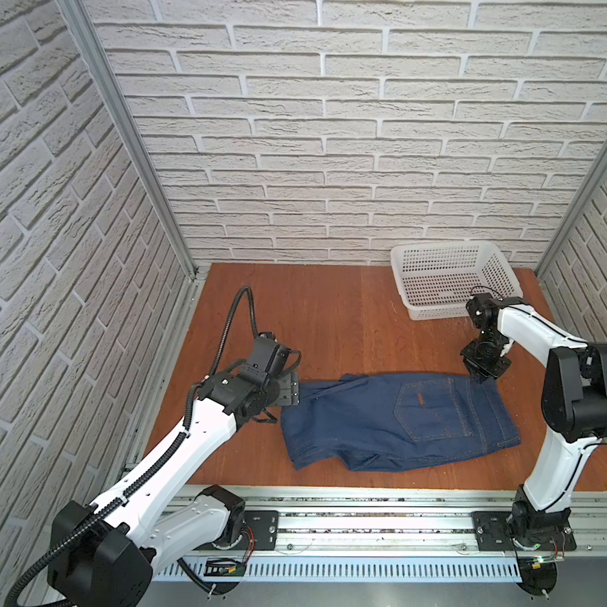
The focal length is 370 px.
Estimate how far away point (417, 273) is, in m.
1.242
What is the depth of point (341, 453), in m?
0.801
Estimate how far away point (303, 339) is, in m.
1.074
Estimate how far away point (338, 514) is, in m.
0.785
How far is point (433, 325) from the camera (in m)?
1.101
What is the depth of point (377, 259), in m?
1.261
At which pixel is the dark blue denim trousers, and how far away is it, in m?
(358, 423), 0.877 m
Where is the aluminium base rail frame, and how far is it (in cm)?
(328, 533), 76.5 cm
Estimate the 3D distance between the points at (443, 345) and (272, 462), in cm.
56.1
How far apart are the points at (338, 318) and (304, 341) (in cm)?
12.5
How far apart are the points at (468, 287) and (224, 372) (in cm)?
87.7
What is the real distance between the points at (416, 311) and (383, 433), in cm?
37.0
